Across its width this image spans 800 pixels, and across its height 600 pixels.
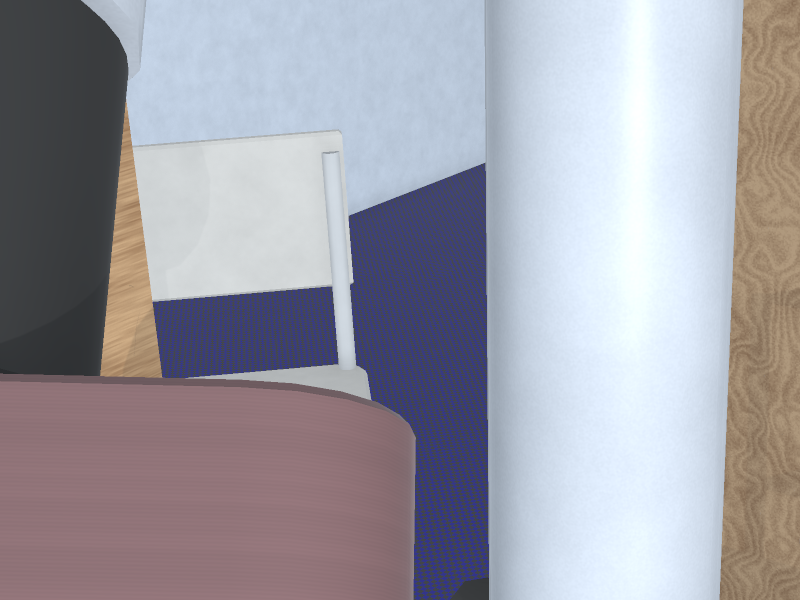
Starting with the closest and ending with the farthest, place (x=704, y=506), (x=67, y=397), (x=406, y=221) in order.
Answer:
(x=67, y=397)
(x=704, y=506)
(x=406, y=221)

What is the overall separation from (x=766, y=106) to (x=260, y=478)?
54.85 inches

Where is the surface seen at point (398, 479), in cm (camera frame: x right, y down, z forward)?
(0.0, 2.3, 18.3)

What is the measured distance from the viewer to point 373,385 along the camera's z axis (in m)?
3.404

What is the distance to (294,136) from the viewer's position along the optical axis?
7.202 feet

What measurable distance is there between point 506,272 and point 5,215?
0.174 metres

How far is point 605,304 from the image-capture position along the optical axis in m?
0.331

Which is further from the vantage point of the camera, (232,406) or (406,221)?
(406,221)

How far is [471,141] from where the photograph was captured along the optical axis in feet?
16.959

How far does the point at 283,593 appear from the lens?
0.166 meters

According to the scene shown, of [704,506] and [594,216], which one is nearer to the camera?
[594,216]

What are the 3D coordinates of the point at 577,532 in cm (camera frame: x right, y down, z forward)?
(4.3, 5.6, 34.8)

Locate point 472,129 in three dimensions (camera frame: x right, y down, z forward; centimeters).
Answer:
(26.1, -61.4, 516.1)

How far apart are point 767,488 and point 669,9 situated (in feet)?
4.572

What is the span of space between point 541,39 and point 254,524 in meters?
0.181

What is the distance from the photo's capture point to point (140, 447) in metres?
0.171

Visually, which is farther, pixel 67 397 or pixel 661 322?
pixel 661 322

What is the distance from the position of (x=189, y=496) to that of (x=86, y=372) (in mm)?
38

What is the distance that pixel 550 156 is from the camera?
12.85 inches

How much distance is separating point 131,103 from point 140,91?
45mm

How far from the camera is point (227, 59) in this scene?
4.196m

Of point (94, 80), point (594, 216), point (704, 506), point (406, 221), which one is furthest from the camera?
point (406, 221)

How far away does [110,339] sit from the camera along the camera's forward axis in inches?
31.61
